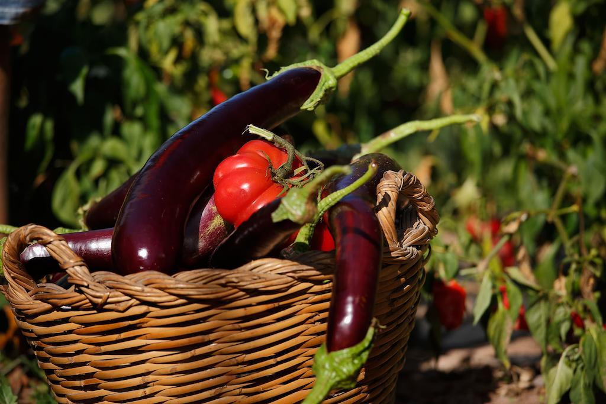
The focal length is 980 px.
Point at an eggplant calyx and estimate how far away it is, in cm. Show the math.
Pixel: (305, 197)
Edge pixels: (274, 222), (348, 165)
Size in the image = sqrt((348 - 274)**2 + (222 - 165)**2) = 93 px
True size ~ 6.8 cm
Depth = focal length * true size / size in the image = 980 * 6.8 / 93 = 71.7 cm
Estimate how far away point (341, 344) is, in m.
0.695
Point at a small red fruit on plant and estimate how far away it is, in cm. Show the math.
Pixel: (449, 303)
Edge pixels: (440, 279), (454, 328)
Size in the image = sqrt((454 - 440)**2 + (328 - 279)**2) = 51 px
True size ~ 5.2 cm
Depth = focal length * true size / size in the image = 980 * 5.2 / 51 = 99.9 cm
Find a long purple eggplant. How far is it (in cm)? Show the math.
Pixel: (206, 150)
Edge pixels: (112, 249), (405, 9)
Size in the image = sqrt((405 - 112)**2 + (249 - 9)**2) = 379 px
True size ~ 31.9 cm
Depth = focal length * true size / size in the image = 980 * 31.9 / 379 = 82.5 cm
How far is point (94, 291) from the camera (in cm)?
70.8
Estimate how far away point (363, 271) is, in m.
0.715
